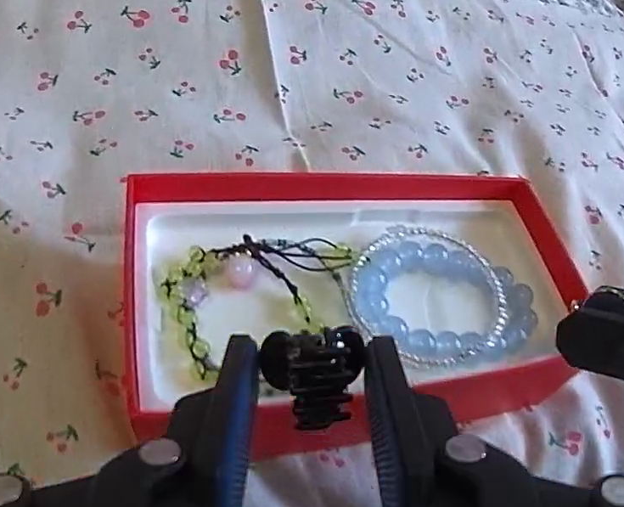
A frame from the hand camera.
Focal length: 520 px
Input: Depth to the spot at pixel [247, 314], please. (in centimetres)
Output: 17.9 centimeters
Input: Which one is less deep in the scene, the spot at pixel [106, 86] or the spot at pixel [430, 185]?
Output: the spot at pixel [430, 185]
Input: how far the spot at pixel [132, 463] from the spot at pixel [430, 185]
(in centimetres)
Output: 17.6 centimeters
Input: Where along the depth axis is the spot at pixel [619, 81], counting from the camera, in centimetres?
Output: 39.0 centimeters
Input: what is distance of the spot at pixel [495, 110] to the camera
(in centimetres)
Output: 32.5 centimeters
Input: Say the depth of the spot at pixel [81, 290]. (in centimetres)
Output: 19.7 centimeters
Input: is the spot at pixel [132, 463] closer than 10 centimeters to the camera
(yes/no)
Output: yes
